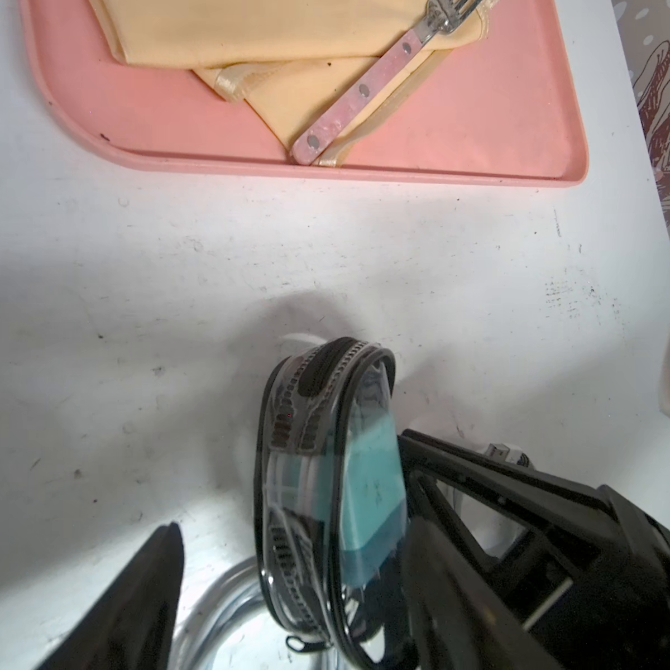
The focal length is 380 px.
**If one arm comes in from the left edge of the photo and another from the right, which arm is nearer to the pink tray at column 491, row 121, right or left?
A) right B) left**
A)

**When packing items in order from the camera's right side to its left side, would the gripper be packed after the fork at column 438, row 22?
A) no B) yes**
B)

